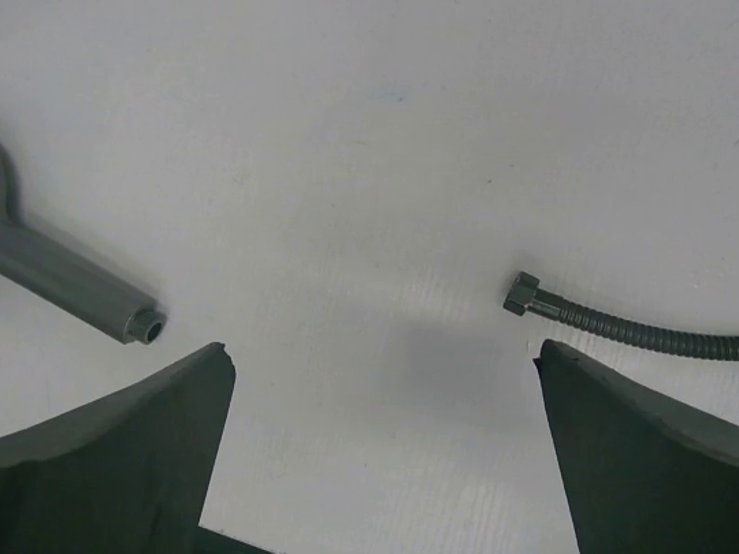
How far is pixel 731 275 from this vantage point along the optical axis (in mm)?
289

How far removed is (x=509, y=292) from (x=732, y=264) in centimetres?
12.5

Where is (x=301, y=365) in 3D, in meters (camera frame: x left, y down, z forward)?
(0.043, 0.056, 0.339)

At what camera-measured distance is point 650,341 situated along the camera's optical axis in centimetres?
28.4

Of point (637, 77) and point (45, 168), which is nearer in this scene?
point (637, 77)

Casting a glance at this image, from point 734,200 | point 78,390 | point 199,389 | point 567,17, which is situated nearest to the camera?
point 199,389

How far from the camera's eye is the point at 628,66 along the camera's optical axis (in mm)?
310

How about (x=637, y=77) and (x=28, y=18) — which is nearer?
(x=637, y=77)

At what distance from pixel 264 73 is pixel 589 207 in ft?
0.739

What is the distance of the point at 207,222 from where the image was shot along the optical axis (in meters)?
0.361

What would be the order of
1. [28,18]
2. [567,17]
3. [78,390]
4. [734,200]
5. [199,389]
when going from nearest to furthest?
1. [199,389]
2. [734,200]
3. [567,17]
4. [78,390]
5. [28,18]

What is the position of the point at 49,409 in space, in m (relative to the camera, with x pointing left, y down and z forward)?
(0.224, 0.093, 0.378)

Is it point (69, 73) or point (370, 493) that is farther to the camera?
point (69, 73)

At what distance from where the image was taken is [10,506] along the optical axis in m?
0.064

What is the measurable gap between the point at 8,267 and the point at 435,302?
27.7 centimetres

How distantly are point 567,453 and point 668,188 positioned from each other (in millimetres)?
235

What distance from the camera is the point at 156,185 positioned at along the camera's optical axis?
0.371m

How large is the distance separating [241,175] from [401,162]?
0.107 meters

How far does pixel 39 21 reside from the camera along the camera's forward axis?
1.316 ft

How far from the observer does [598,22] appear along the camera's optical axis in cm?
31.6

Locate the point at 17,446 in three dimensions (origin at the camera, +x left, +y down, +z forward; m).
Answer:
(0.053, 0.026, 0.081)

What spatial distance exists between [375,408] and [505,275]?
11.3cm

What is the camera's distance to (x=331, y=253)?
340 millimetres
